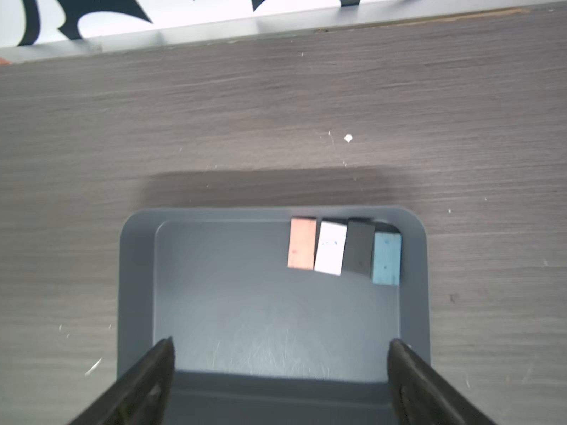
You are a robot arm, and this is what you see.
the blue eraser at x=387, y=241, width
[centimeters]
About 2.5cm.
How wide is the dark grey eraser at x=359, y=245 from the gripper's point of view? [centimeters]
About 2.6cm.
